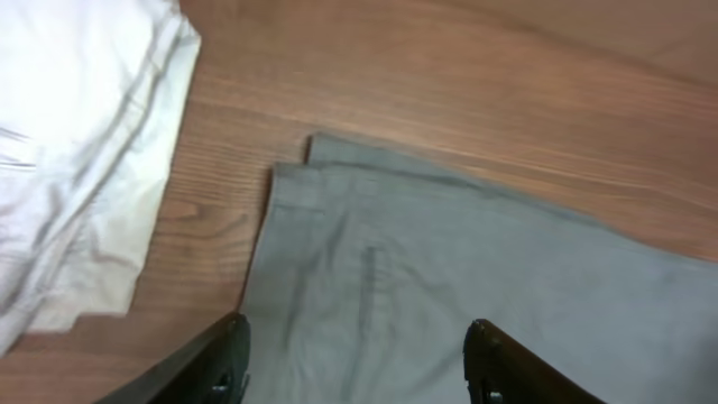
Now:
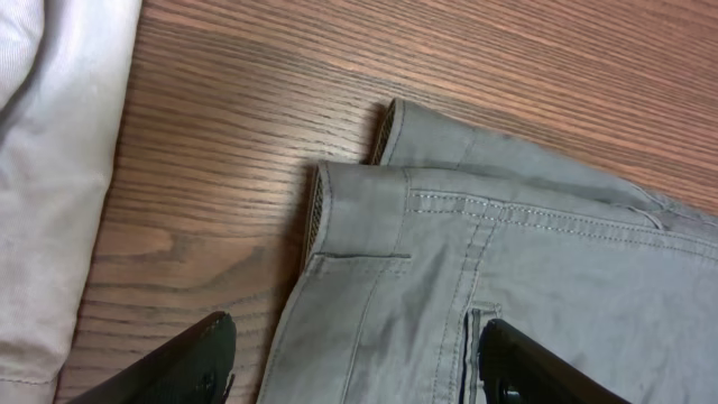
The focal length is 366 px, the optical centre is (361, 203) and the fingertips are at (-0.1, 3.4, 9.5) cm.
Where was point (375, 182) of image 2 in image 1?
[301, 171]
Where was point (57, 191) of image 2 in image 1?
[143, 182]
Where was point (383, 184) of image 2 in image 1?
[306, 172]
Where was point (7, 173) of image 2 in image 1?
[122, 173]
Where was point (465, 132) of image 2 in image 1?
[355, 148]
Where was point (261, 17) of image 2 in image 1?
[245, 96]
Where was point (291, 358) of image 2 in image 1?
[262, 272]
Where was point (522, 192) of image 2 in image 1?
[389, 177]
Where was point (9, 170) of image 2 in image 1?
[123, 171]
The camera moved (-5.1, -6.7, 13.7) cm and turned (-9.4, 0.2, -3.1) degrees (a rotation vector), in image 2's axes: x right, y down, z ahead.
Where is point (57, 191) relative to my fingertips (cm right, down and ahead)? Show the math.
Match in image 1: (143, 182)
Lens distortion: small
Corrected for the turn = (143, 182) rotated by (9.4, -0.2, 3.1) degrees = (139, 108)
Parallax in y = 108 − 191 = -83 px
Pixels from centre = 108 − 203 = -95 px
Depth = (focal length × move down − pixels from centre × move ahead) / parallax = (366 × (-6.7) − (-95) × 13.7) / (-83) = (-2452.2 − (-1301.5)) / (-83) = -1150.7 / (-83) = 13.9 cm
Right of the camera ≈ -11.7 cm
Down from the camera ≈ -0.5 cm
From the fingertips = (right, down, depth) − fingertips = (-11.7, -0.5, 13.9) − (-0.1, 3.4, 9.5) = (-11.6, -3.9, 4.4) cm
Between the fingers? no
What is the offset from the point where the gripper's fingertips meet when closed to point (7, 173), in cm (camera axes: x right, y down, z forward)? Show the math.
Match in image 1: (122, 173)
Lens distortion: small
Corrected for the turn = (122, 173) rotated by (9.4, -0.2, 3.1) degrees = (117, 97)
Parallax in x = 117 − 7 = 110 px
Pixels from centre = 117 − 361 = -244 px
Depth = (focal length × move right − pixels from centre × move ahead) / parallax = (366 × (-5.1) − (-244) × 13.7) / 110 = (-1866.6 − (-3342.8)) / 110 = 1476.2 / 110 = 13.4 cm
Right of the camera = (x − centre x) × depth / focal length = (7 − 361) × 13.4 / 366 = -13.0 cm
Down from the camera = (y − centre y) × depth / focal length = (173 − 203) × 13.4 / 366 = -1.1 cm
From the fingertips = (right, down, depth) − fingertips = (-13.0, -1.1, 13.4) − (-0.1, 3.4, 9.5) = (-12.9, -4.5, 3.9) cm
Between the fingers? no
